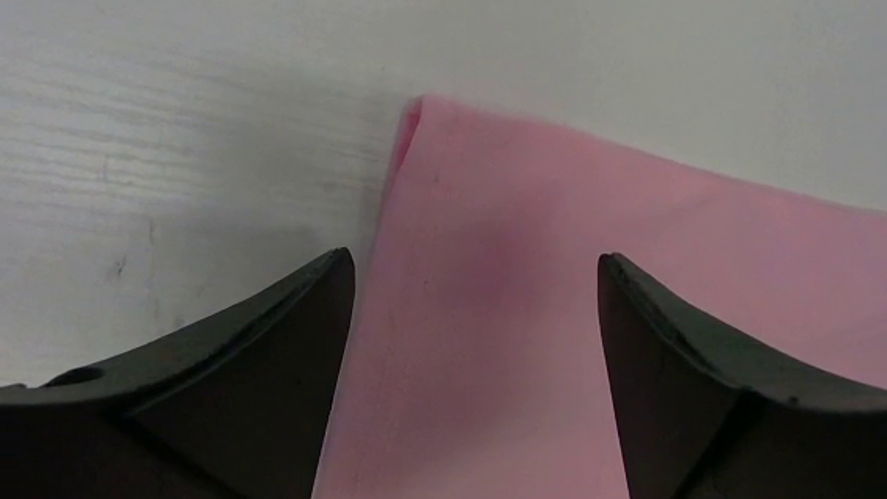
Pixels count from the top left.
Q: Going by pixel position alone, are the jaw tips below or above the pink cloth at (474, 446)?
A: In the frame, the jaw tips are above the pink cloth at (474, 446).
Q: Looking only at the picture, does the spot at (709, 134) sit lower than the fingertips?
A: No.
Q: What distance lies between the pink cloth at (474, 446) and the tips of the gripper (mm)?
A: Looks like 88 millimetres.
